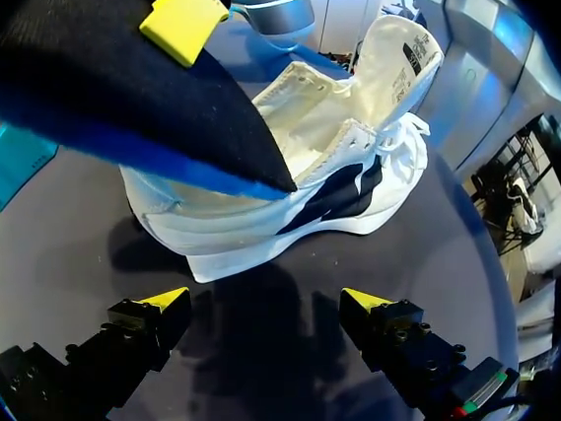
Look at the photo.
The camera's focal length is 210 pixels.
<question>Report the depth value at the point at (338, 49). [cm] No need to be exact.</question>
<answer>201 cm</answer>
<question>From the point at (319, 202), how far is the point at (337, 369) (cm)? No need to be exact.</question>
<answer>14 cm</answer>
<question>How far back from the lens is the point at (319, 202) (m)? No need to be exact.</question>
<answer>0.12 m</answer>
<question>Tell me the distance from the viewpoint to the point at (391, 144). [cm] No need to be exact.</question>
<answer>12 cm</answer>
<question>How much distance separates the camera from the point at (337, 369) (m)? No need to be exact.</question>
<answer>0.13 m</answer>
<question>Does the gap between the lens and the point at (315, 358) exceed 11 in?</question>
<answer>Nope</answer>
